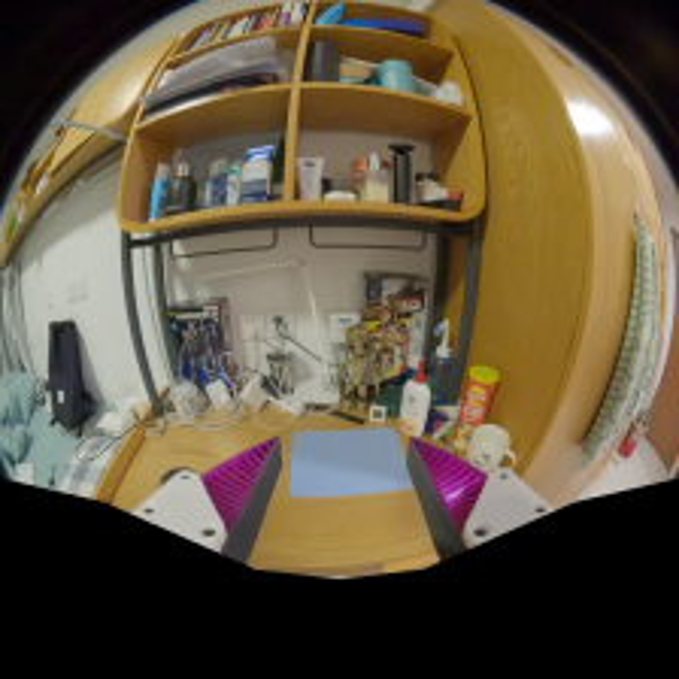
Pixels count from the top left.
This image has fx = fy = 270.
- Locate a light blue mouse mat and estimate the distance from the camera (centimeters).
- (x=344, y=465), 55 cm
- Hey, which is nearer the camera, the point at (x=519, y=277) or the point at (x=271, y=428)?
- the point at (x=519, y=277)
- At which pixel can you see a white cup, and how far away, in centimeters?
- (x=492, y=447), 48 cm
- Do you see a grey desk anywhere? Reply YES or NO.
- NO
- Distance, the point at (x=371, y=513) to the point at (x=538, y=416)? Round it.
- Roughly 38 cm in a straight line.
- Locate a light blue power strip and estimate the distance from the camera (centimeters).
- I can't find the light blue power strip in this picture.
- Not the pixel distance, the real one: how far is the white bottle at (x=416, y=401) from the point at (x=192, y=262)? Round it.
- About 77 cm apart.
